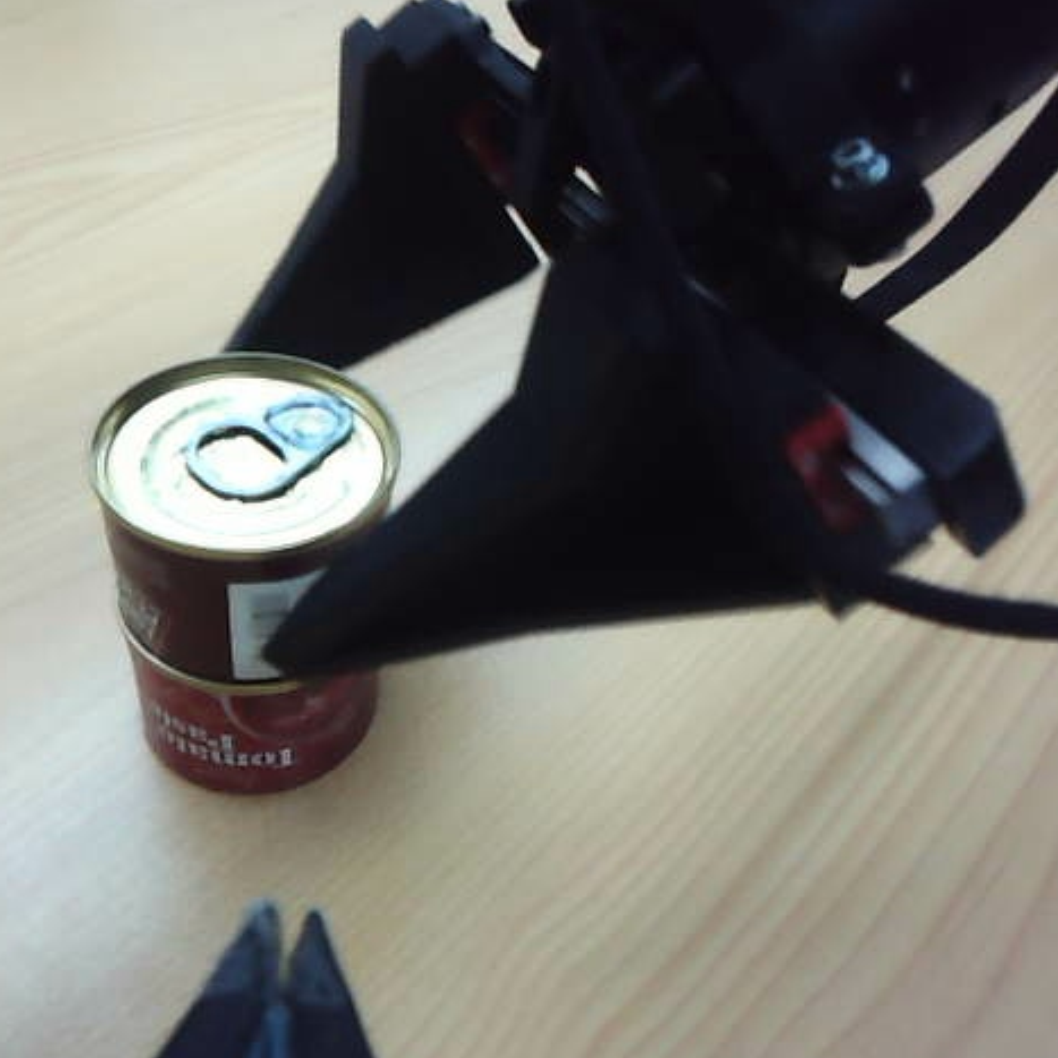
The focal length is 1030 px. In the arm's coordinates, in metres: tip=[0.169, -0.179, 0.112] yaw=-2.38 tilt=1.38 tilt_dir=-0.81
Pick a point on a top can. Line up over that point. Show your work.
Top can: at (245, 526)
Going straight down, the gripper lands: below the image
Gap right in the image ≈ -0.016 m
Gap up in the image ≈ 0.084 m
Image right, in the arm's axes = (cos(yaw), sin(yaw)) = (cos(-2.38), sin(-2.38)) = (-0.724, -0.690)
Image up, in the arm's axes = (-sin(yaw), cos(yaw)) = (0.690, -0.724)
Move = gap right × image right + gap up × image up = -0.016 × (-0.724, -0.690) + 0.084 × (0.690, -0.724) = (0.070, -0.050) m
Goal = tip + move = (0.169, -0.179) + (0.070, -0.050) = (0.239, -0.229) m
Distance to move = √(0.070² + (-0.050)²) = 0.086 m
Lined up already (within 0.02 m)? 0.086 ≥ 0.02, so no
